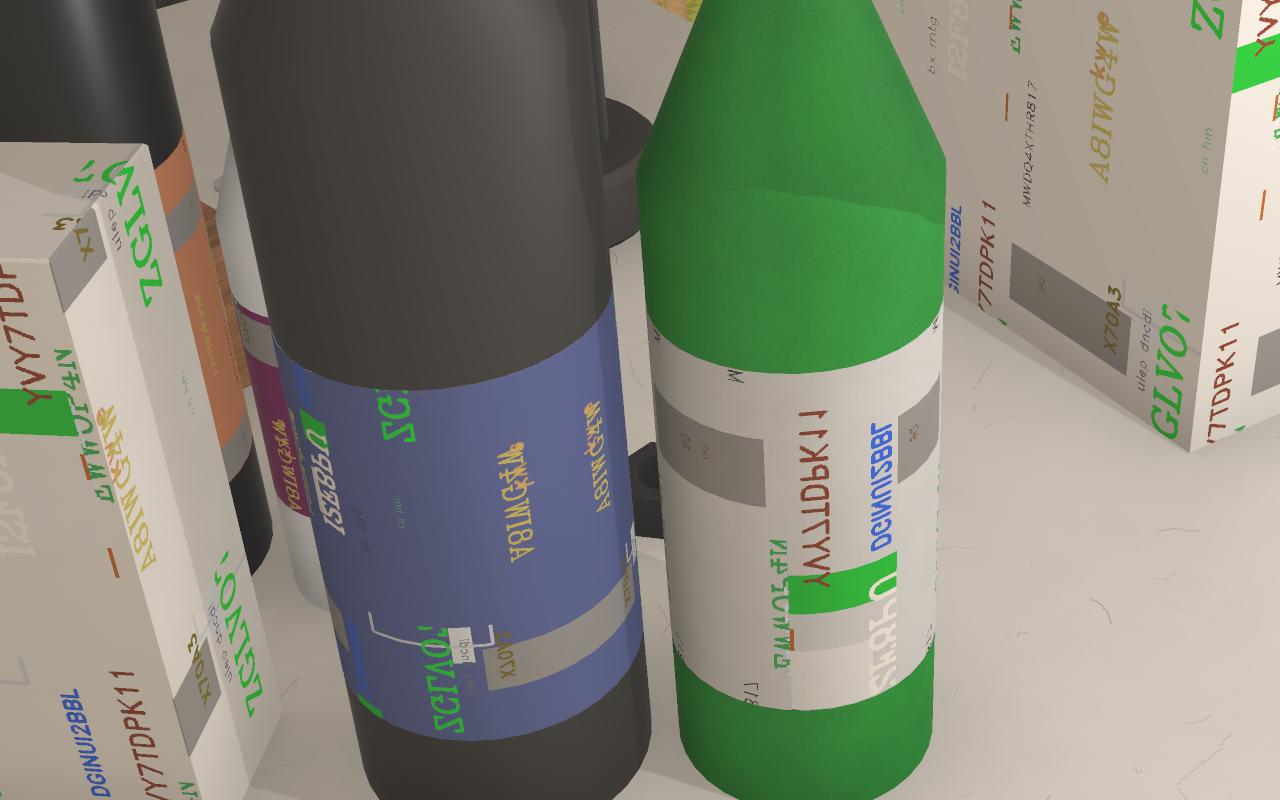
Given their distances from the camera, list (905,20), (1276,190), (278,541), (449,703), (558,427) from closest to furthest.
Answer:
1. (558,427)
2. (449,703)
3. (1276,190)
4. (278,541)
5. (905,20)

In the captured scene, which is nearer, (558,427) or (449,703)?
(558,427)

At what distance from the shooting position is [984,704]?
1.864ft

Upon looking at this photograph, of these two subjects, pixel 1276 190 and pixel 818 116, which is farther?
pixel 1276 190

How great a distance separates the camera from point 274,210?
17.13 inches

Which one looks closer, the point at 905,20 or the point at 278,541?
the point at 278,541

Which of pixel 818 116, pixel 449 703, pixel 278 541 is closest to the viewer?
pixel 818 116

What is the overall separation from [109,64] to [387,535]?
0.163m

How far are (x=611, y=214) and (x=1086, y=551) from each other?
270mm

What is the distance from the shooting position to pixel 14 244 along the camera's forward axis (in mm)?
436

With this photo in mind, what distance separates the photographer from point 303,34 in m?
0.407

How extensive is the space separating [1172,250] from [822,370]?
0.231 m

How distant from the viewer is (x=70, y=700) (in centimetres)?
51.1

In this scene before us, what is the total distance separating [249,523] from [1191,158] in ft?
1.093

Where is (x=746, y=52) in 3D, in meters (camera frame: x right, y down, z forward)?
(0.024, -0.078, 0.427)

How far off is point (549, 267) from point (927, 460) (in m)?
0.115

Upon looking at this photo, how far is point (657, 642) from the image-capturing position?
0.601 meters

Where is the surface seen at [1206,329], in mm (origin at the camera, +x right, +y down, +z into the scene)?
(190, -24, 634)

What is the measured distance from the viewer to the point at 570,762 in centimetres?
52.7

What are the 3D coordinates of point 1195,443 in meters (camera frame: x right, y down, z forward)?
(0.194, 0.015, 0.662)

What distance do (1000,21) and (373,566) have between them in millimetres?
327

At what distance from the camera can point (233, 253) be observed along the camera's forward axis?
1.819ft

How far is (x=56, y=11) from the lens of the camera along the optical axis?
51.2 cm
